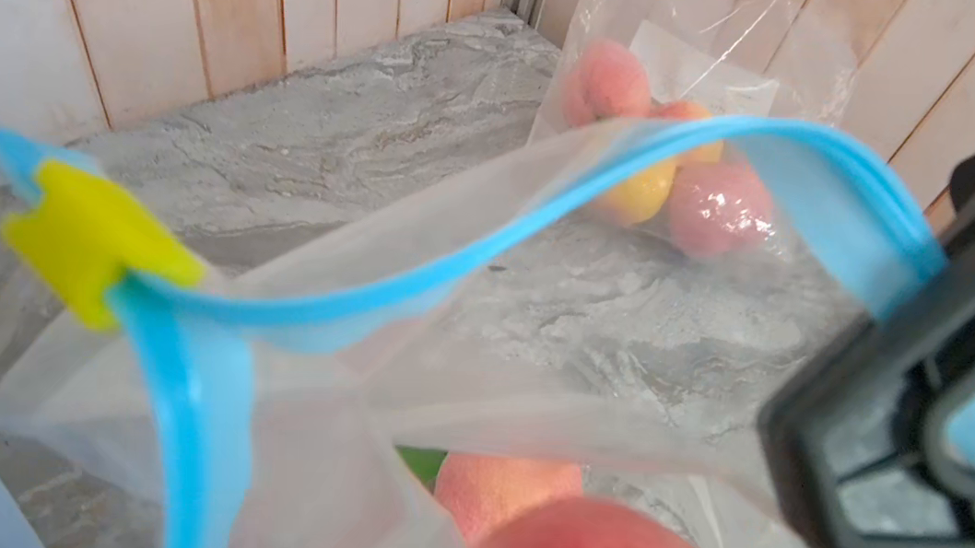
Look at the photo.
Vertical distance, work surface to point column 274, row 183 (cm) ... 0.0
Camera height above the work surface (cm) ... 31.4
